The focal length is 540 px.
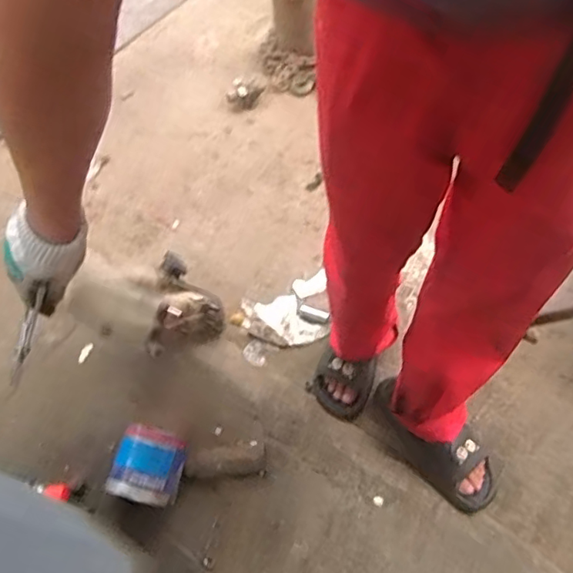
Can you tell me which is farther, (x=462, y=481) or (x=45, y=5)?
(x=462, y=481)

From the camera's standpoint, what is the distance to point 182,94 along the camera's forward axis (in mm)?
1627

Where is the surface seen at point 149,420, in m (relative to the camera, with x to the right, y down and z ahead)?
(-0.274, 0.268, 1.086)

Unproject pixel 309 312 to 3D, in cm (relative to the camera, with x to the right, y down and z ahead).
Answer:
(5.2, 5.7, 120.6)

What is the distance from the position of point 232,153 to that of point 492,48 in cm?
107.4

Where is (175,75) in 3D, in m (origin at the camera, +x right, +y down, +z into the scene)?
(-0.343, -0.652, 1.672)

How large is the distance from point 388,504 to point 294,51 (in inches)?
48.69

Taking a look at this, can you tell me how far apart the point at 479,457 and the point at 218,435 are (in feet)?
1.604

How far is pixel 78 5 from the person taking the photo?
1.201ft

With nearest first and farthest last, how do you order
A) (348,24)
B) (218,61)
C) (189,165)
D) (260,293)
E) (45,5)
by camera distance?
(45,5), (348,24), (260,293), (189,165), (218,61)

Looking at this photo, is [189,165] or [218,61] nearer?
[189,165]

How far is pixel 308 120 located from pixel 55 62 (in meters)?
1.183

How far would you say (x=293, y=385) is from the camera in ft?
3.625

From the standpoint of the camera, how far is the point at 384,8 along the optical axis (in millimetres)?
492

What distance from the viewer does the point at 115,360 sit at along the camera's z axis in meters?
1.148

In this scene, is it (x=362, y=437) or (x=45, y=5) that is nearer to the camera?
(x=45, y=5)

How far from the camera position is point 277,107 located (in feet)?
5.089

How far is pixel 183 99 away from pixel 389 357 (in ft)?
3.308

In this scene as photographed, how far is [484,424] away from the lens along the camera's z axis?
3.456ft

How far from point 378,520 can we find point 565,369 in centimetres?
49.1

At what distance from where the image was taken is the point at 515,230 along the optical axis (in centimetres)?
65.4

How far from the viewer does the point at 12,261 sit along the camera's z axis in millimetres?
587

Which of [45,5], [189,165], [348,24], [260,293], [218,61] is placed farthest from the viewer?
[218,61]
